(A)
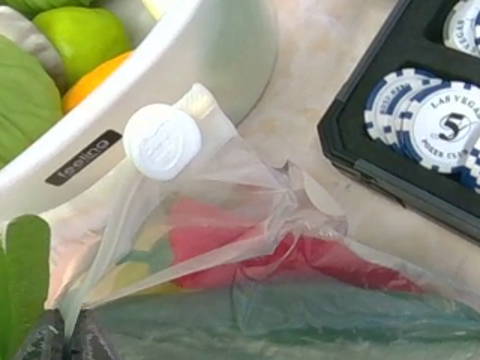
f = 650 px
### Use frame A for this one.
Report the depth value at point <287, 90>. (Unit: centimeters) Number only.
40.7

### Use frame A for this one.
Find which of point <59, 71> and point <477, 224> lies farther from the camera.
point <59, 71>

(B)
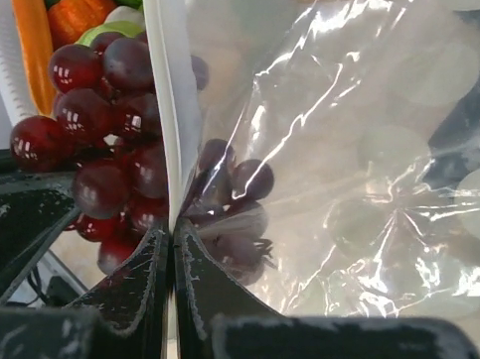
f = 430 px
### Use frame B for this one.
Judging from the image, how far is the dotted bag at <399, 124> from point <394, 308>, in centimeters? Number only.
11.7

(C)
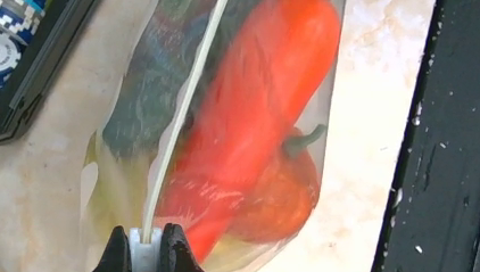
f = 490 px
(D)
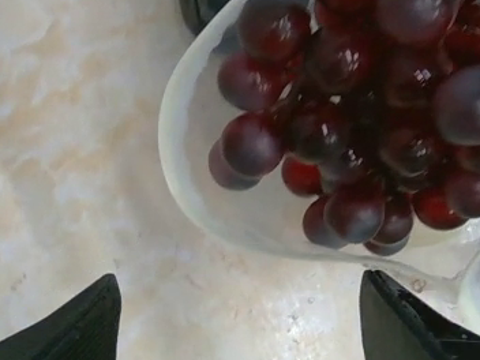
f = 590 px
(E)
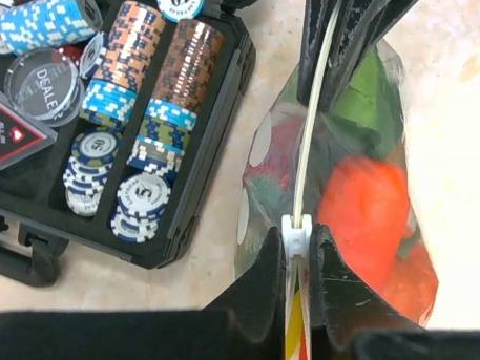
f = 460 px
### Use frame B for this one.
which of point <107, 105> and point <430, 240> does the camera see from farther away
point <430, 240>

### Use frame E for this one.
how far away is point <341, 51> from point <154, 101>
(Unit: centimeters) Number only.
23.7

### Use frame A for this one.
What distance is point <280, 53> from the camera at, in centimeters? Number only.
41.6

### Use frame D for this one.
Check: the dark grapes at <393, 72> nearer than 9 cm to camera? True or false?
False

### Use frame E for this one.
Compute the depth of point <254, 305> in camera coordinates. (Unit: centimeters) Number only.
8.5

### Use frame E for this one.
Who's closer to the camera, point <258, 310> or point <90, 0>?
point <258, 310>

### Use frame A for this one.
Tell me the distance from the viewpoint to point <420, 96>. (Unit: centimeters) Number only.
32.0

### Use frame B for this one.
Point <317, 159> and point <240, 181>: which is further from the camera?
point <317, 159>

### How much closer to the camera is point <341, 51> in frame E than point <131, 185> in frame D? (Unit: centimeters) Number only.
15.3

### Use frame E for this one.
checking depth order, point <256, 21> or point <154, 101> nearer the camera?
point <154, 101>

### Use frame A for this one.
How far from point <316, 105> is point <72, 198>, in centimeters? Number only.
15.1

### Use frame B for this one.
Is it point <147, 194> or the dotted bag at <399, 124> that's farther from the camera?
dotted bag at <399, 124>

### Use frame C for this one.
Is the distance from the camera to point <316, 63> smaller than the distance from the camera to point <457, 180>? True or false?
True

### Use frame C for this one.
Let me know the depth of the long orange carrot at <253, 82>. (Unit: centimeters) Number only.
19.0

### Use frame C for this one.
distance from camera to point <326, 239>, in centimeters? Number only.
36.9

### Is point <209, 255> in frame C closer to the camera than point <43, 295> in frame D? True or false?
True

